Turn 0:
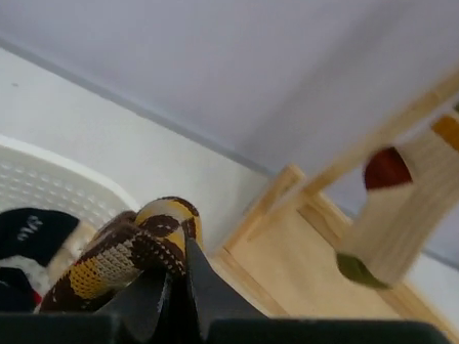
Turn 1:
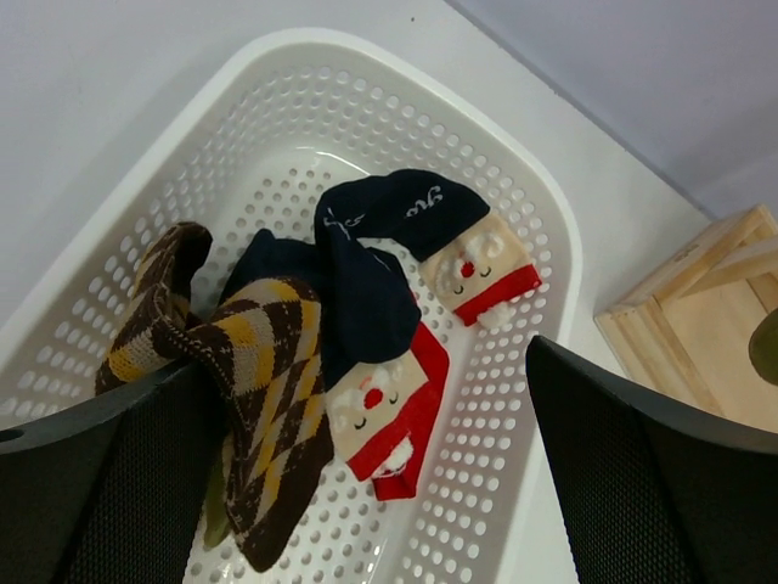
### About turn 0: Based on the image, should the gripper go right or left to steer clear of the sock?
Left.

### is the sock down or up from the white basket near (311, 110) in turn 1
Down.

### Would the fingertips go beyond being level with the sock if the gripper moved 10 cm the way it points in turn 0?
No.

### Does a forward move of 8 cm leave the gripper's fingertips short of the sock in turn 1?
Yes.

